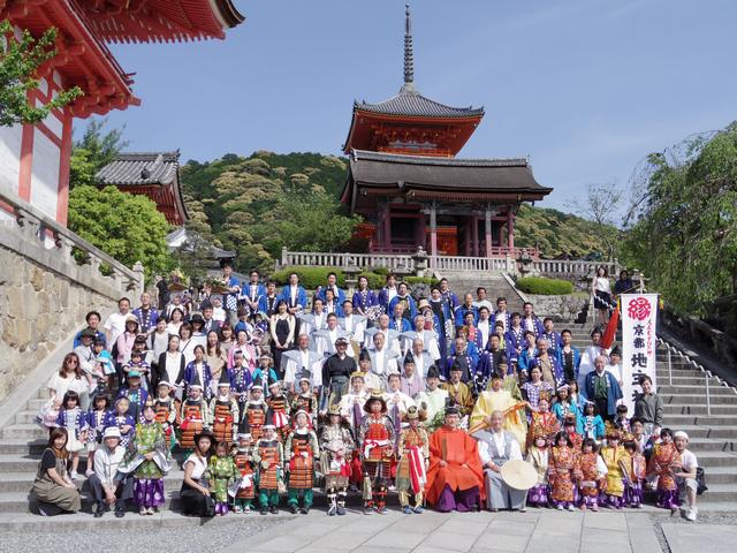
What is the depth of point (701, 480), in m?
7.44
